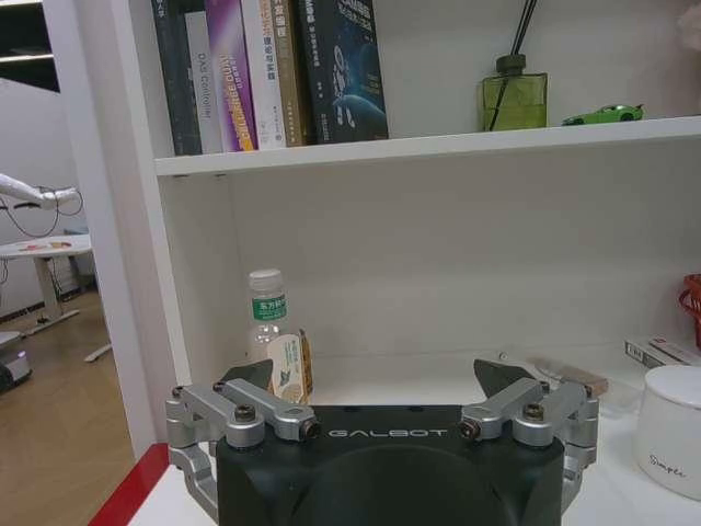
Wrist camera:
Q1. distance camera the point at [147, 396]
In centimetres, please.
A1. About 80.5 cm.

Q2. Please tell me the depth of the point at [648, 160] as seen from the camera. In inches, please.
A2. 26.0 in.

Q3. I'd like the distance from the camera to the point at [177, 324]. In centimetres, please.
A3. Somewhere near 50.7 cm.

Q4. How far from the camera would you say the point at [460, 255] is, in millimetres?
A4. Somewhere near 711 mm.

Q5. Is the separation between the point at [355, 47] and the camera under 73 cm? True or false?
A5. true

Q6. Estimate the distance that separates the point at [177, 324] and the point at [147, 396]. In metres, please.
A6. 0.388 m or so.

